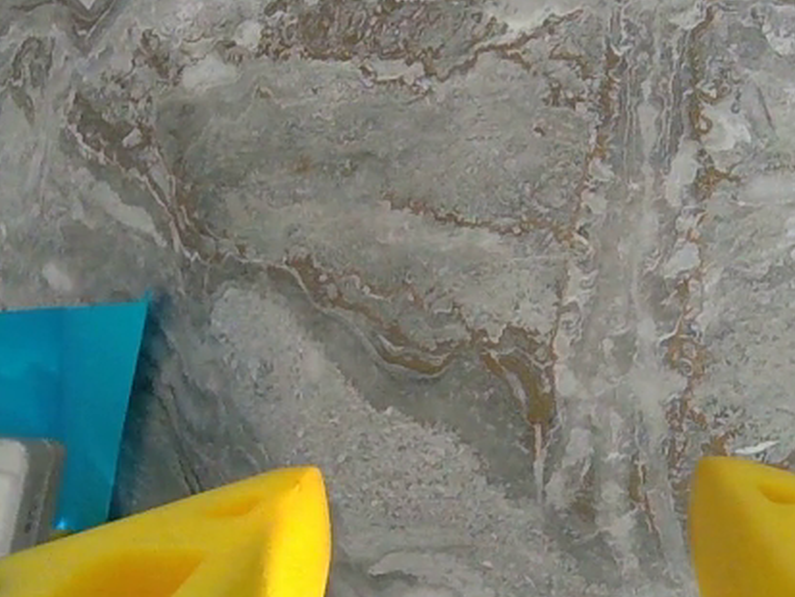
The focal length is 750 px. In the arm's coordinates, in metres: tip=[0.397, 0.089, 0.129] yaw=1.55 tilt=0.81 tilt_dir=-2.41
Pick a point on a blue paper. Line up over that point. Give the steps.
Blue paper: at (64, 357)
Where the gripper would land: (773, 396)
Error right in the picture ~ -0.300 m
Error up in the picture ~ 0.004 m
Picture right, in the arm's axes = (cos(yaw), sin(yaw)) = (cos(1.55), sin(1.55)) = (0.021, 1.000)
Picture up, in the arm's axes = (-sin(yaw), cos(yaw)) = (-1.000, 0.021)
Move = error right * picture right + error up * picture up = -0.300 * (0.021, 1.000) + 0.004 * (-1.000, 0.021) = (-0.010, -0.300) m
New position = tip + move = (0.397, 0.089) + (-0.010, -0.300) = (0.387, -0.211) m
Length of the move = sqrt((-0.010)**2 + (-0.300)**2) = 0.300 m
Lined up before moving (within 0.02 m)? 0.300 >= 0.02, so no
